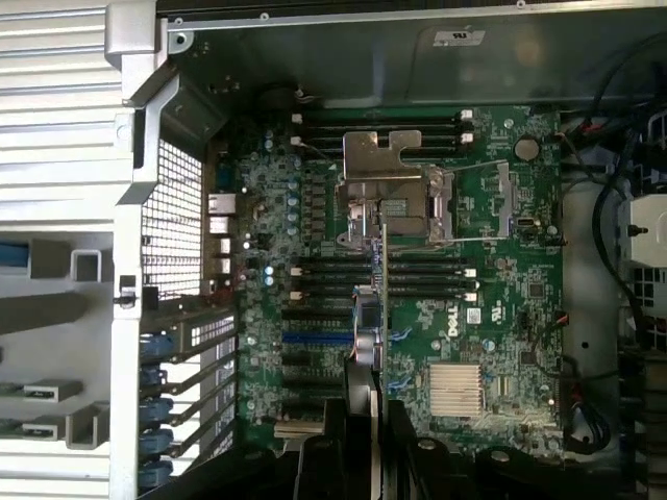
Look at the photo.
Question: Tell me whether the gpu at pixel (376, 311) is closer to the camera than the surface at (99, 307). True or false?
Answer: true

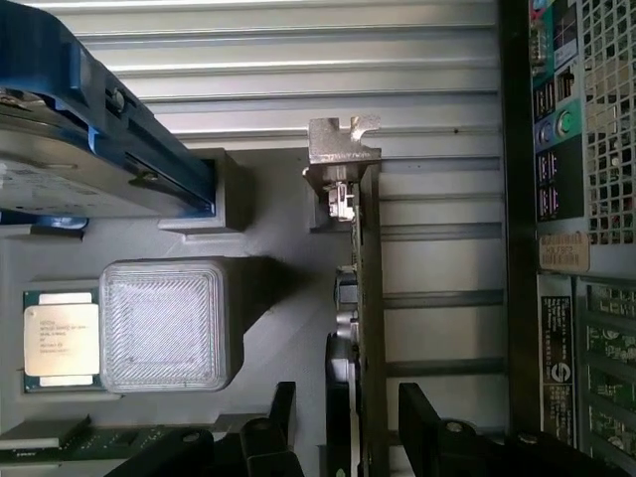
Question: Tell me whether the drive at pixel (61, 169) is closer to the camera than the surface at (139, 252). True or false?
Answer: true

